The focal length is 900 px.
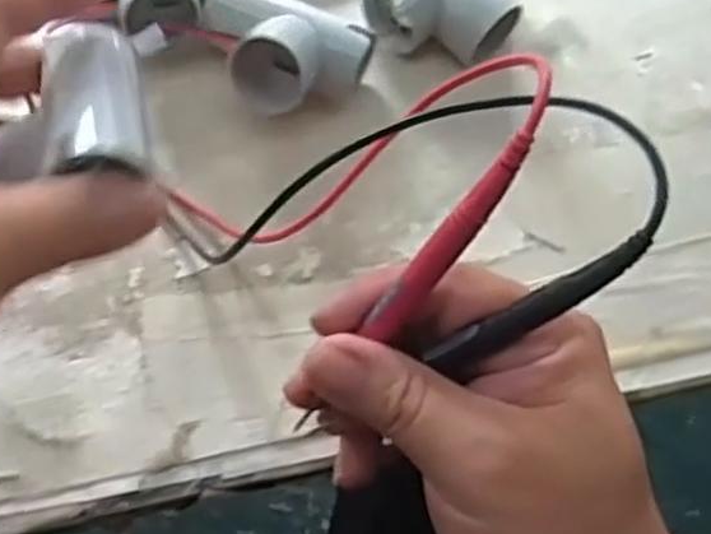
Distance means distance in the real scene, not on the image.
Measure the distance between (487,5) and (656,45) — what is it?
10.1 centimetres

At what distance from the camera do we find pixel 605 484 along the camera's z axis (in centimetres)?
27.3

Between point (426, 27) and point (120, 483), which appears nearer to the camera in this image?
point (120, 483)

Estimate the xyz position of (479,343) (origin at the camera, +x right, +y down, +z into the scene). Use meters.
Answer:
(0.037, 0.023, 0.286)

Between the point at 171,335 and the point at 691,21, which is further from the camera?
the point at 691,21

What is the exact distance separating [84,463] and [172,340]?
5.6 cm

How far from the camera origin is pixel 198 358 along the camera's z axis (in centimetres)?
35.3

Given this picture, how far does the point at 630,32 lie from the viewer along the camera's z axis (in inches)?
17.69

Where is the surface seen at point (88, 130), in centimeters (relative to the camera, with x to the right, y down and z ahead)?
(-7.8, -4.0, 25.7)

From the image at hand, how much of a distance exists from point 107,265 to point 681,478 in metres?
0.97

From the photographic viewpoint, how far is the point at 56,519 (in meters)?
0.33

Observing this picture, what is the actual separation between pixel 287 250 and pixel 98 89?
0.12 meters

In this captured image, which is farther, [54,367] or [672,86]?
[672,86]

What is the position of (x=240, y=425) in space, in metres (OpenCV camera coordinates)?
(-0.044, 0.060, 0.344)

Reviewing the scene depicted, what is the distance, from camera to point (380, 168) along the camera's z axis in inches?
15.63

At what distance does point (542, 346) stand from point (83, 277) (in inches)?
7.20

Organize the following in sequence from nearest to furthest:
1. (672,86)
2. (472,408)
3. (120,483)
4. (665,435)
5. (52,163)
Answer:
(52,163)
(472,408)
(120,483)
(672,86)
(665,435)

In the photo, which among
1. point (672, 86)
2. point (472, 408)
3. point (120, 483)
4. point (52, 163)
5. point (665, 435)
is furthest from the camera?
point (665, 435)

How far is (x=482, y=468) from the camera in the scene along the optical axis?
271mm

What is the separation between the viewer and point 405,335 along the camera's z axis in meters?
0.30

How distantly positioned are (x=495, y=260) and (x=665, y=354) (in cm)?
7.6

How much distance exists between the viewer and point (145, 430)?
34.1 centimetres

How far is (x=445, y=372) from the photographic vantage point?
29.1 cm
